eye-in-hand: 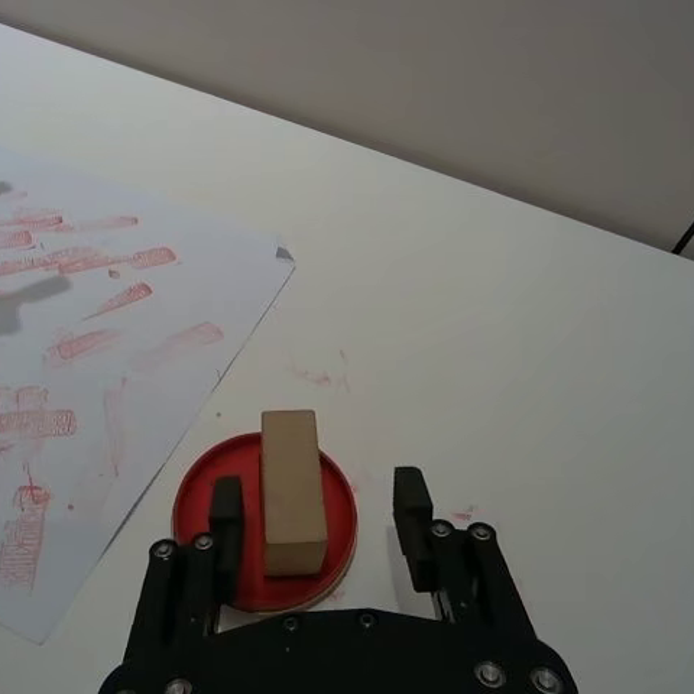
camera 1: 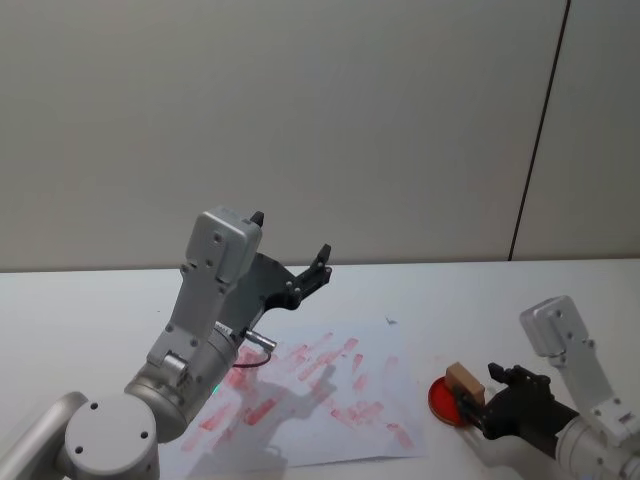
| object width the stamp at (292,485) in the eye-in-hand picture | 2 centimetres |
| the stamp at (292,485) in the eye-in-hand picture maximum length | 5 centimetres |
